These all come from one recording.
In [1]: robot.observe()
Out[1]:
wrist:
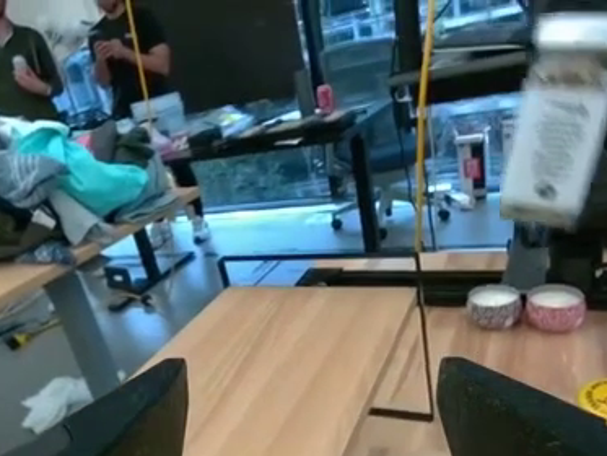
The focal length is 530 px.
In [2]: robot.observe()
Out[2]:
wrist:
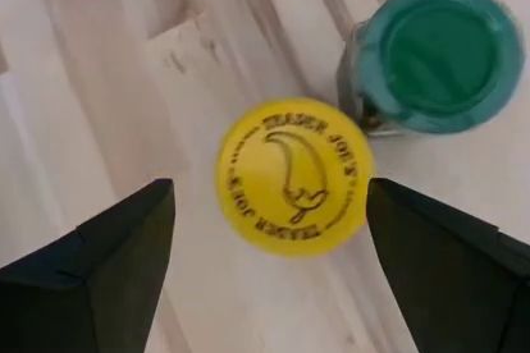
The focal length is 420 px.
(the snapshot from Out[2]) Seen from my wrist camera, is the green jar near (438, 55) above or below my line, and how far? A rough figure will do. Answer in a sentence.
According to the wrist camera, the green jar near (438, 55) sits relative to the claw's center line at 35 millimetres up.

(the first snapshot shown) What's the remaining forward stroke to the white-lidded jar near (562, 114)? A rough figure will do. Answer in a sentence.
The remaining forward travel before the fingers are even with the white-lidded jar near (562, 114) is 207 millimetres.

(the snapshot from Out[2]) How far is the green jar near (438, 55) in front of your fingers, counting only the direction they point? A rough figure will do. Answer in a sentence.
Only counting the approach direction, the green jar near (438, 55) is forward of the fingertip plane by 24 millimetres.

